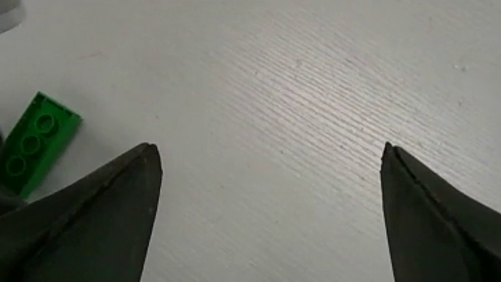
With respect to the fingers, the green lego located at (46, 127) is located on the left.
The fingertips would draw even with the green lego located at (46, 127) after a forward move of 5.0 in.
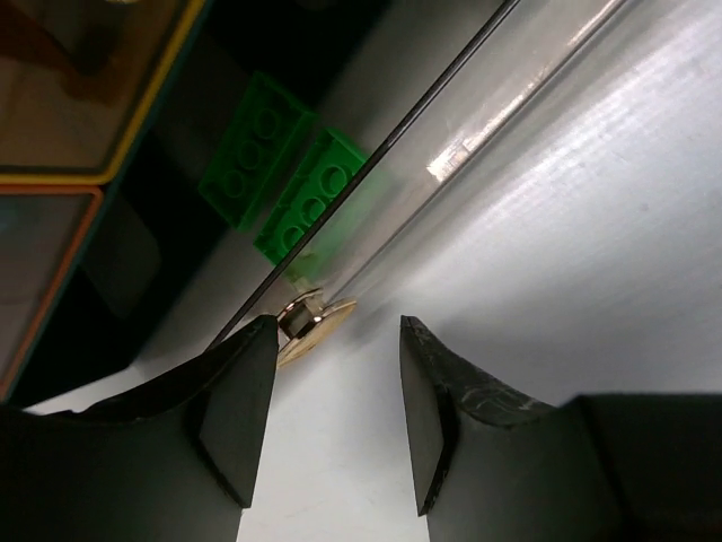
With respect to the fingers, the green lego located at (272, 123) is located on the left.
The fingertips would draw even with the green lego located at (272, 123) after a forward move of 3.6 in.
